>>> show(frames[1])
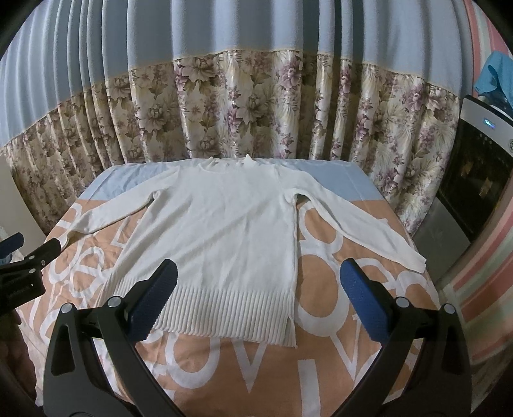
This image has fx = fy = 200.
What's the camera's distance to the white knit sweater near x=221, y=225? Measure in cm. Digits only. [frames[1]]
42.4
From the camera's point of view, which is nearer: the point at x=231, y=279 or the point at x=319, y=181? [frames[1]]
point at x=231, y=279
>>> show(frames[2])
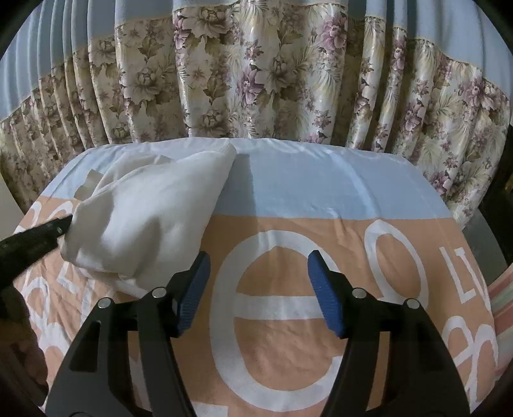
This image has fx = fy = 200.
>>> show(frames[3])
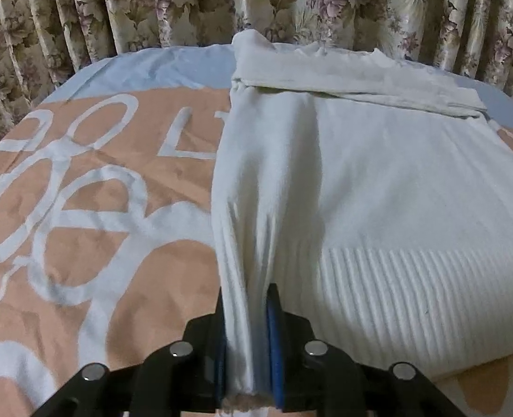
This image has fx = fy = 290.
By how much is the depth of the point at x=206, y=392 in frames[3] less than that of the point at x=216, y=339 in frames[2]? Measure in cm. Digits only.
8.7
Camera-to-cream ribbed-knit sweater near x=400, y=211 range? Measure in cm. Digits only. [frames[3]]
19.5
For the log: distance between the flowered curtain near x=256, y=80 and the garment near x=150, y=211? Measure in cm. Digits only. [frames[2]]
45.7
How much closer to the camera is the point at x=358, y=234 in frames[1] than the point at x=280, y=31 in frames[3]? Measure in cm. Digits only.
32.3
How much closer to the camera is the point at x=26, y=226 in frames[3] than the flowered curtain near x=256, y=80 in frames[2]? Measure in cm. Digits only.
25.7
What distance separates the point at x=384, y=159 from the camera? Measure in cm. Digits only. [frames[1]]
73.8
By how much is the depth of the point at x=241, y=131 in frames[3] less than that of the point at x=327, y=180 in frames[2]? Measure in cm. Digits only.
8.6
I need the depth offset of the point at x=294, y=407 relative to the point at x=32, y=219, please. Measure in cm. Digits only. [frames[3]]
-14.7
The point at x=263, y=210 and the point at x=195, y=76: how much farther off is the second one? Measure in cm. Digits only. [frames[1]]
20.2
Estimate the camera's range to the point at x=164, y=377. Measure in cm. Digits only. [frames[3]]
6.4
